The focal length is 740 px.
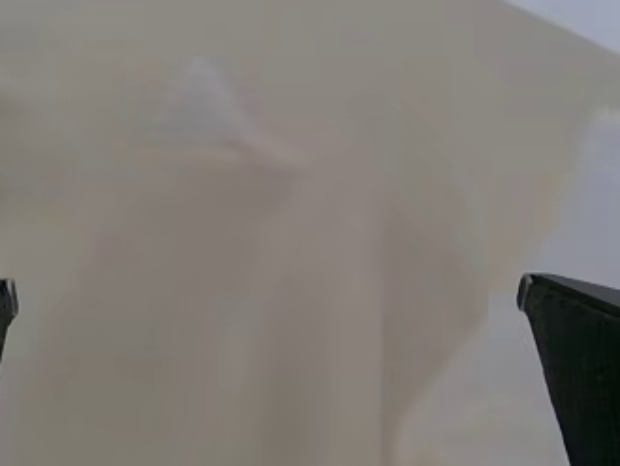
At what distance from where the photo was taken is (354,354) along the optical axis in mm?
280

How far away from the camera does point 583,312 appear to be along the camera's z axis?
0.089 m

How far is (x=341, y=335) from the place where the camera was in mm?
289

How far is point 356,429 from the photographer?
248 millimetres

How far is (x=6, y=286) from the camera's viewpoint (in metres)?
0.099

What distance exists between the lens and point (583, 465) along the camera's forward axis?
0.289ft

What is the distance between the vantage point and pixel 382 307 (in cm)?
30.9

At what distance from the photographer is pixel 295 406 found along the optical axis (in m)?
0.252

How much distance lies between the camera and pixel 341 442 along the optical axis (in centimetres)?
24.2

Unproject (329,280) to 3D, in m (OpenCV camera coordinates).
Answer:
(0.008, 0.021, 0.321)
